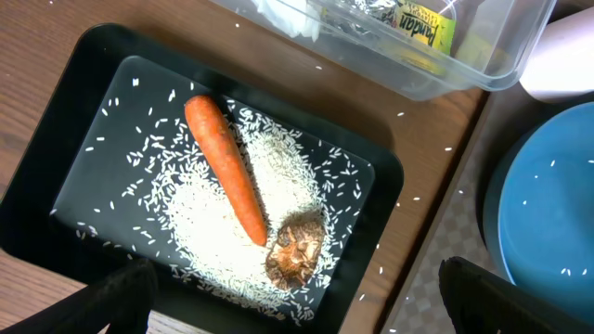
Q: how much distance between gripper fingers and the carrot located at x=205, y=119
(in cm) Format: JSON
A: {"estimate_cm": 17.7}
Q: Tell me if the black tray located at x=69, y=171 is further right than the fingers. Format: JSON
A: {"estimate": false}
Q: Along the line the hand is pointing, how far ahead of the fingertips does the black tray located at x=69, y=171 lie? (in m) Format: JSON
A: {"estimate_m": 0.157}
